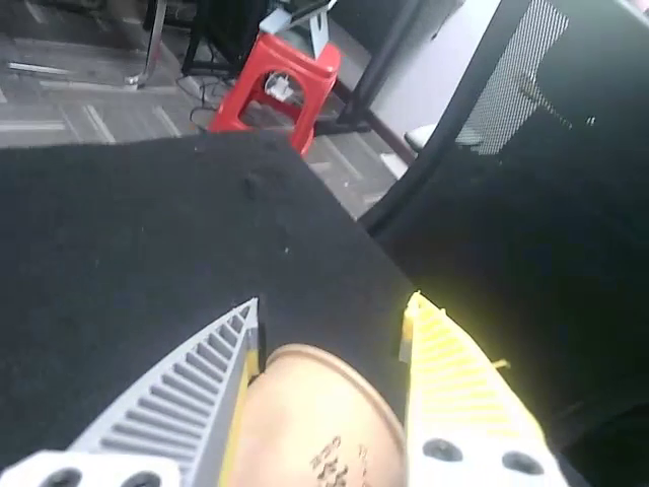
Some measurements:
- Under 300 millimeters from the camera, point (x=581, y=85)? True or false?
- false
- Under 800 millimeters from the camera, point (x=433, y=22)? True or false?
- false
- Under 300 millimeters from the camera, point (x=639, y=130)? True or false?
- false
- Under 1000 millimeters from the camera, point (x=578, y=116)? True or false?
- true
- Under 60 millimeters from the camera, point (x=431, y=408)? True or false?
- false
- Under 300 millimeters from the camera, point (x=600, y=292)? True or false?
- false
